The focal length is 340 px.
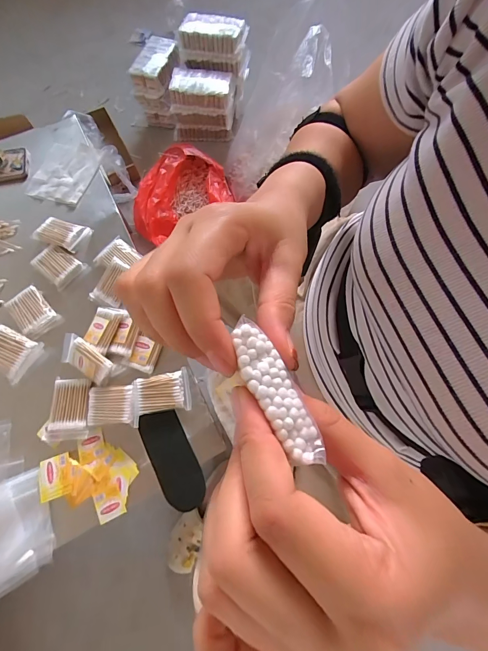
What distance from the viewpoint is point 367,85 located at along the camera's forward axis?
0.926 ft

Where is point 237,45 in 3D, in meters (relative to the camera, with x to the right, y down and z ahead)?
(-0.020, -0.889, 0.941)

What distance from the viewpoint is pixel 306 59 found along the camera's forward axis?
0.767 meters

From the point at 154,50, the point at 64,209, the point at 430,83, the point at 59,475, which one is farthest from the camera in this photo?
the point at 154,50

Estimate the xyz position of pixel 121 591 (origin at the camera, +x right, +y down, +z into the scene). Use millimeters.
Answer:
(-308, 649, 963)

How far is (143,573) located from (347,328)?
3.165 ft

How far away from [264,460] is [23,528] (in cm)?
54.4

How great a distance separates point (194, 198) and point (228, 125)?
291 millimetres

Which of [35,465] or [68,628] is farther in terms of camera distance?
[68,628]

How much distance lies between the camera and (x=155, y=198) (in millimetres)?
1027

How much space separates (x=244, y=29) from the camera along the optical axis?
3.106 feet

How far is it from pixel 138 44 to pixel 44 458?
152.0 cm

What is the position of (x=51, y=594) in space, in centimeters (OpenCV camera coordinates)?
(-46.5, 63.2, 92.7)

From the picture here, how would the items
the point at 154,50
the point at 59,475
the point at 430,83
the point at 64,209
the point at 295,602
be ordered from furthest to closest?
the point at 154,50, the point at 64,209, the point at 59,475, the point at 430,83, the point at 295,602

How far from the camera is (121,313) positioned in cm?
57.0

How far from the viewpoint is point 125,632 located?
3.102 feet

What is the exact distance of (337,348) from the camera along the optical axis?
0.360 meters

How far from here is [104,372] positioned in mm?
540

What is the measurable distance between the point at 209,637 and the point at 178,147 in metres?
1.170

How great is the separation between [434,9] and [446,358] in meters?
0.208

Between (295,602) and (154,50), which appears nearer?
(295,602)

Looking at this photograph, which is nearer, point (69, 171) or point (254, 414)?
point (254, 414)

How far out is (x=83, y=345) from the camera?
541mm
